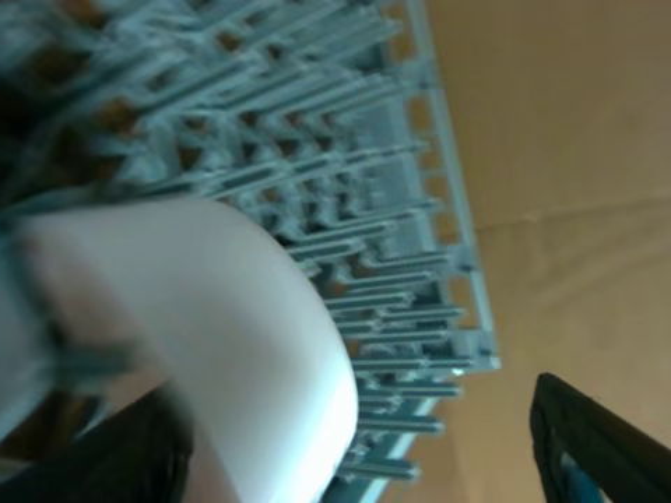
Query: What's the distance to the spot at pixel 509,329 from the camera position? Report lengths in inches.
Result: around 21.6 in
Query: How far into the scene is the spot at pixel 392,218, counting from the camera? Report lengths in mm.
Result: around 476 mm
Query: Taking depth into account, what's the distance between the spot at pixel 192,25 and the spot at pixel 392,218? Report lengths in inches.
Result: around 10.4 in
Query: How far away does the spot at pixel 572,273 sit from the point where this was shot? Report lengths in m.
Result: around 0.499 m
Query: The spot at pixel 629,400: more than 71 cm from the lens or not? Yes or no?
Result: no
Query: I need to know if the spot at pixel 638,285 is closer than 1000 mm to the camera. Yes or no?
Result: yes
